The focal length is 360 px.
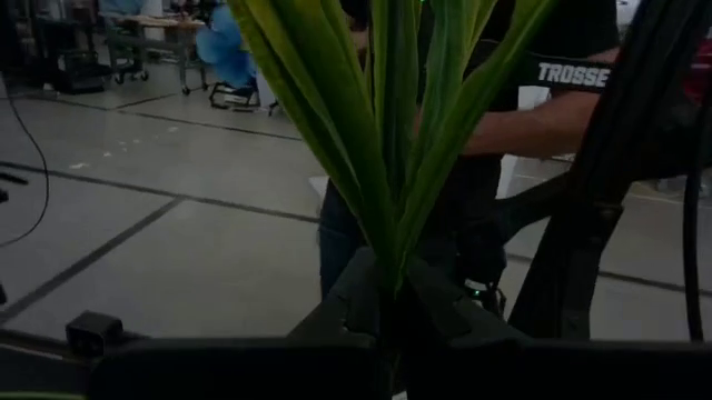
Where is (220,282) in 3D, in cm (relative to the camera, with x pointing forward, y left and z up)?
(178.9, 68.6, -39.7)

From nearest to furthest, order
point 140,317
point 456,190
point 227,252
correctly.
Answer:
1. point 456,190
2. point 140,317
3. point 227,252

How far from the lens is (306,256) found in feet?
6.822

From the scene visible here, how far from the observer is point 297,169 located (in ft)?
10.609

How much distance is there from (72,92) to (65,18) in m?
0.905

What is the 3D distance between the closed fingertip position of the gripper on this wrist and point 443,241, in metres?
0.446

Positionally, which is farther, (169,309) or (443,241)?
(169,309)

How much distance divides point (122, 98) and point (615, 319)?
5551 millimetres

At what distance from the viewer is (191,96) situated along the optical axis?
5068 millimetres

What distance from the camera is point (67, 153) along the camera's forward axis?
2.923 m

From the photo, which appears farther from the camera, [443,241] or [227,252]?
[227,252]

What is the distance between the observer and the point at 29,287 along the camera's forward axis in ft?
5.290

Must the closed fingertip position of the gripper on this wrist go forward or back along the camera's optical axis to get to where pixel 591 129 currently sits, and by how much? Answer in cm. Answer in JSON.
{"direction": "forward", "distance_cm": 12.9}

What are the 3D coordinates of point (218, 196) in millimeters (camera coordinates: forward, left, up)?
(2588, 1007, 52)

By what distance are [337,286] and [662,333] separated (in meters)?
2.391

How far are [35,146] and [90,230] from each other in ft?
5.324

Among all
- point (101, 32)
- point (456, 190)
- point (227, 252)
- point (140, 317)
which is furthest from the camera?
point (101, 32)

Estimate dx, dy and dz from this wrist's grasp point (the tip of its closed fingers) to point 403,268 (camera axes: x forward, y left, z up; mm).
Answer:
(-23, -1, 3)

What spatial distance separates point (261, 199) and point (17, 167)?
5.954 feet

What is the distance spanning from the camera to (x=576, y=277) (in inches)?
9.52

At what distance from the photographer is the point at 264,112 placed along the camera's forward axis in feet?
15.950

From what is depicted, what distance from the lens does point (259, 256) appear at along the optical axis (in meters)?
2.025

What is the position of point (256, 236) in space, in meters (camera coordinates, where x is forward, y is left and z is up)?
(2.196, 0.622, -0.200)

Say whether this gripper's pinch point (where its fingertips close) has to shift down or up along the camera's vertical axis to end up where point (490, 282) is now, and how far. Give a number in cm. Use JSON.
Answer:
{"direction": "down", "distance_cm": 10.8}

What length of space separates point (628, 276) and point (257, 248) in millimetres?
2266

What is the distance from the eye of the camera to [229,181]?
2.820 metres

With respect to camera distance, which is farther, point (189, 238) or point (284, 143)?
point (284, 143)
